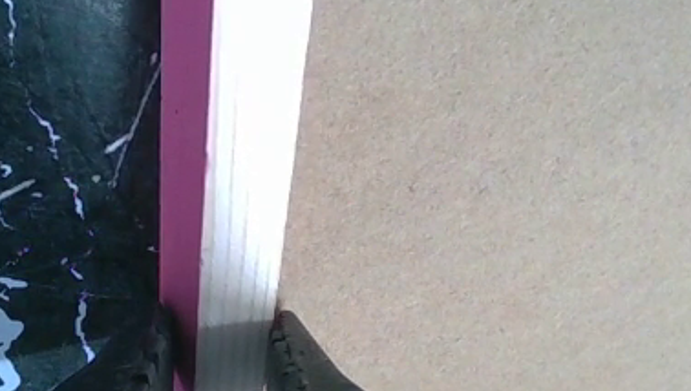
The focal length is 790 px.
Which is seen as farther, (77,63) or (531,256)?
(531,256)

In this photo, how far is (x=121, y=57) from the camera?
0.378 ft

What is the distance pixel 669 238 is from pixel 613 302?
21mm

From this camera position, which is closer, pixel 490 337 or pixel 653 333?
pixel 490 337

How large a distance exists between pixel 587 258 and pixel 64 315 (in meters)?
0.119

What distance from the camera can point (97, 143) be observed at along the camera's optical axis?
0.121m

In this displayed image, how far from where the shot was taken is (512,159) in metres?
0.157

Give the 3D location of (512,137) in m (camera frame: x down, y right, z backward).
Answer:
(-0.011, 0.030, -0.153)

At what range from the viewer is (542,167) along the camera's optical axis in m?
0.162

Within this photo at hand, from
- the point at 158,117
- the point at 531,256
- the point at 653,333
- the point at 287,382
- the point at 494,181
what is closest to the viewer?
the point at 287,382

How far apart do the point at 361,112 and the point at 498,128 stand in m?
0.031

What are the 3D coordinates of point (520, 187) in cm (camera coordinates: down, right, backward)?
(-0.1, 3.4, -16.3)

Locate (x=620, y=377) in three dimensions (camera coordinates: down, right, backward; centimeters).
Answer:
(5.3, 7.8, -23.8)

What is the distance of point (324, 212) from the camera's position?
0.140 metres

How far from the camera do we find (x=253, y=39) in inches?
4.17

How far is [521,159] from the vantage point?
0.520 feet

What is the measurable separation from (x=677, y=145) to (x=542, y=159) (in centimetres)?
3.9

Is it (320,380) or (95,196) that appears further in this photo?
(95,196)

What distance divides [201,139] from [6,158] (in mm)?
31

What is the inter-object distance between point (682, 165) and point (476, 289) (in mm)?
55

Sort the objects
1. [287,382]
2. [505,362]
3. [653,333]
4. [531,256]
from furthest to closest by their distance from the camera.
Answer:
[653,333]
[505,362]
[531,256]
[287,382]

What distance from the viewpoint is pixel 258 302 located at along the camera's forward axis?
0.134 m

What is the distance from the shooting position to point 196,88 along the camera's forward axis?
0.109m
